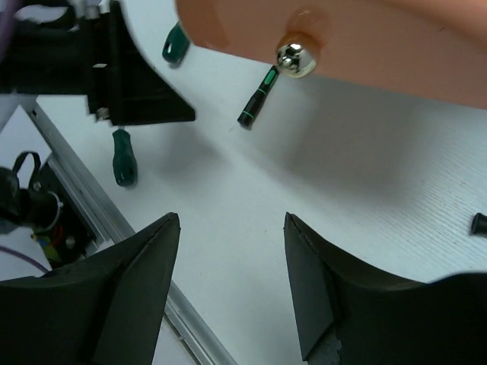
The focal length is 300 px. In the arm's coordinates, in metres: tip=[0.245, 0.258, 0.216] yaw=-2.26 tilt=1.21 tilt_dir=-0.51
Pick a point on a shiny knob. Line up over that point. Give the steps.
Shiny knob: pixel (298, 52)
Where the gripper would land: (313, 249)
Gap right in the image ≈ 0.040 m (as if seen from straight overhead; perspective puts the point's pixel left of the landing spot)
Gap up in the image ≈ 0.080 m
Image right, in the arm's axes = (cos(yaw), sin(yaw)) = (cos(-2.26), sin(-2.26)) = (-0.636, -0.772)
Image up, in the arm's axes = (-sin(yaw), cos(yaw)) = (0.772, -0.636)
Move = gap right × image right + gap up × image up = 0.040 × (-0.636, -0.772) + 0.080 × (0.772, -0.636) = (0.036, -0.082) m
Goal = tip + move = (0.245, 0.258) + (0.036, -0.082) = (0.281, 0.176) m
Distance to move = √(0.036² + (-0.082)²) = 0.090 m
Already lined up (within 0.02 m)? 0.090 ≥ 0.02, so no
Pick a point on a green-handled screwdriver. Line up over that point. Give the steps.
Green-handled screwdriver: pixel (124, 157)
Where the gripper would land: (313, 249)
Gap right in the image ≈ -0.271 m
Gap up in the image ≈ 0.139 m
Image right, in the arm's axes = (cos(yaw), sin(yaw)) = (cos(-2.26), sin(-2.26)) = (-0.636, -0.772)
Image up, in the arm's axes = (-sin(yaw), cos(yaw)) = (0.772, -0.636)
Move = gap right × image right + gap up × image up = -0.271 × (-0.636, -0.772) + 0.139 × (0.772, -0.636) = (0.280, 0.121) m
Goal = tip + move = (0.245, 0.258) + (0.280, 0.121) = (0.525, 0.379) m
Distance to move = √(0.280² + 0.121²) = 0.305 m
Already lined up (within 0.02 m)? 0.305 ≥ 0.02, so no
